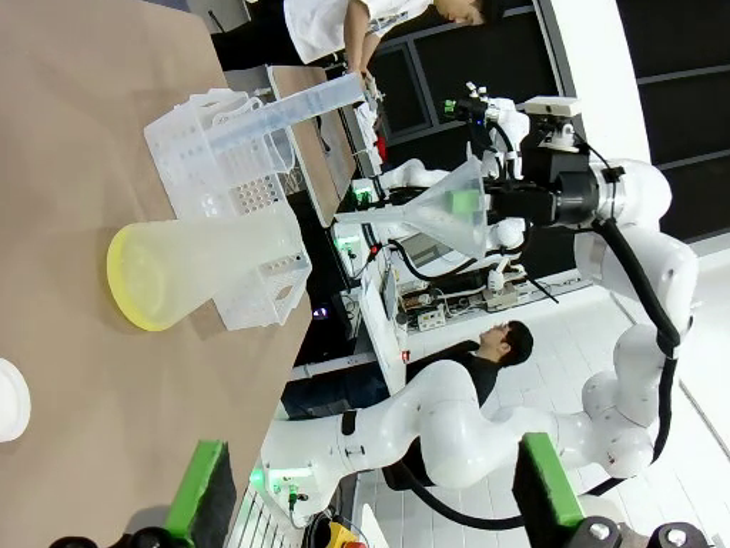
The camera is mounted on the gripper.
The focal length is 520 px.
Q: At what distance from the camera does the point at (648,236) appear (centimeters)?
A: around 57cm
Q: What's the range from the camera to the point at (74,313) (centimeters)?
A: around 36cm
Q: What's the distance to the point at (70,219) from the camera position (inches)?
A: around 15in
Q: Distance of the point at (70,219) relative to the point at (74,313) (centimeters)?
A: around 8cm
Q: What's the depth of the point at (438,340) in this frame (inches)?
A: around 196in
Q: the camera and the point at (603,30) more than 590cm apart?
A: no
